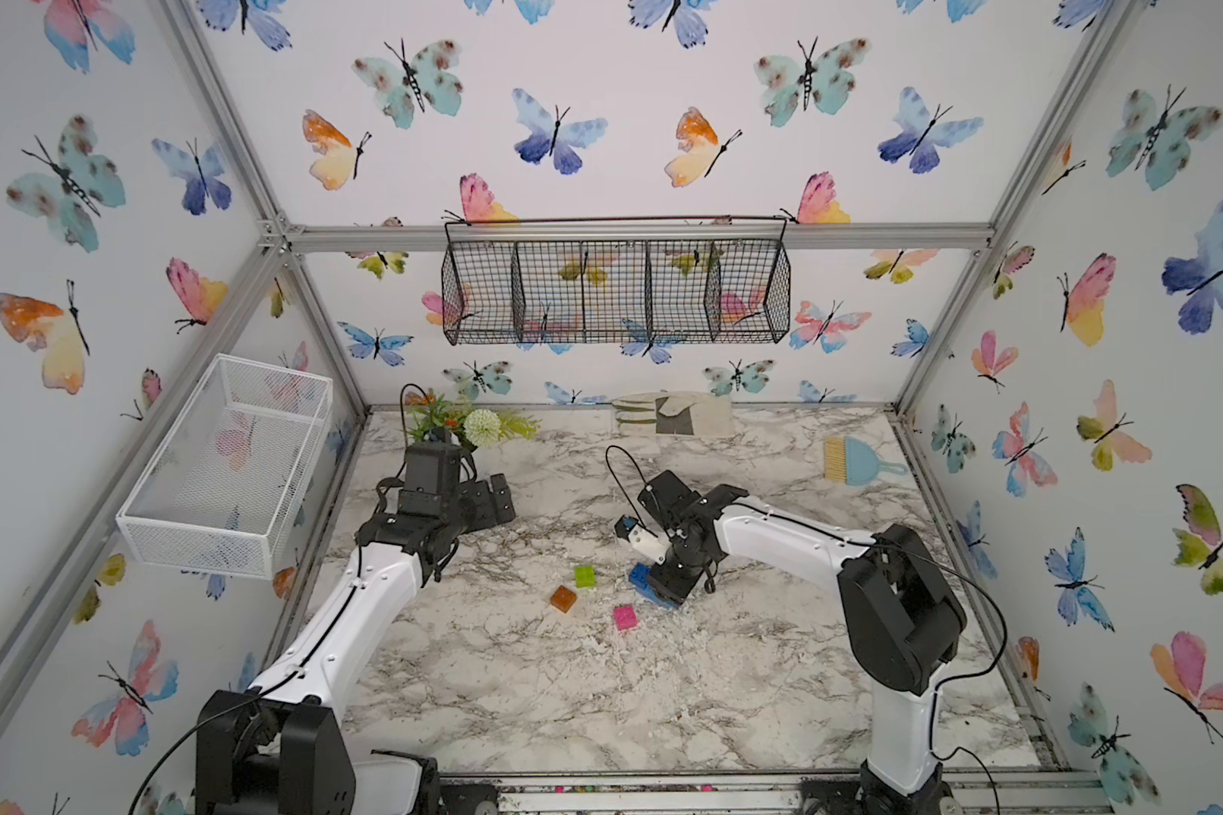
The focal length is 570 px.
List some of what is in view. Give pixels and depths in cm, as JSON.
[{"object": "orange lego brick", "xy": [564, 599], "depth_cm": 94.3}, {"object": "potted flower plant", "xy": [471, 426], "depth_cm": 97.6}, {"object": "blue dustpan brush", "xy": [847, 460], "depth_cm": 114.0}]
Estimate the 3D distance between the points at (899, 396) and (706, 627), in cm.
70.8
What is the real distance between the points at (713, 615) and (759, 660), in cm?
9.8
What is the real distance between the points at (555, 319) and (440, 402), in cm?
29.3
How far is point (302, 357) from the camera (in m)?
1.071
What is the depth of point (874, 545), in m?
0.545
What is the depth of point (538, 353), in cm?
116.2
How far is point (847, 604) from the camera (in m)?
0.520
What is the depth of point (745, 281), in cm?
99.9
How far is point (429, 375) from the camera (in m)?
1.209
